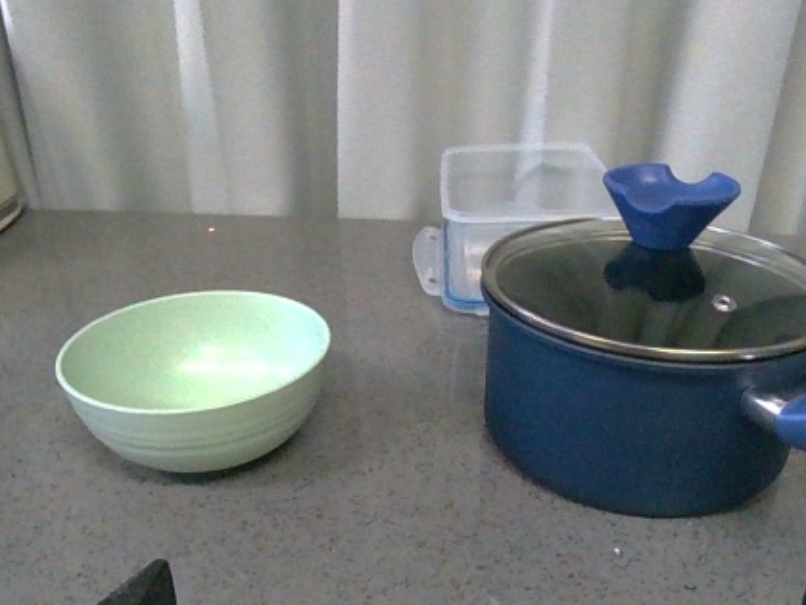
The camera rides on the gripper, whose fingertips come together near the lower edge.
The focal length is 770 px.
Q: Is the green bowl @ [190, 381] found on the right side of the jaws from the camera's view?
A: no
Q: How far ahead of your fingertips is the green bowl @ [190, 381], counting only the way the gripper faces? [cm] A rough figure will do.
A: around 30 centimetres
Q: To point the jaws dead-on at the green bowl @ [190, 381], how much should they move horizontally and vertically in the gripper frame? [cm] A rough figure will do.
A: left 13 centimetres / down 13 centimetres
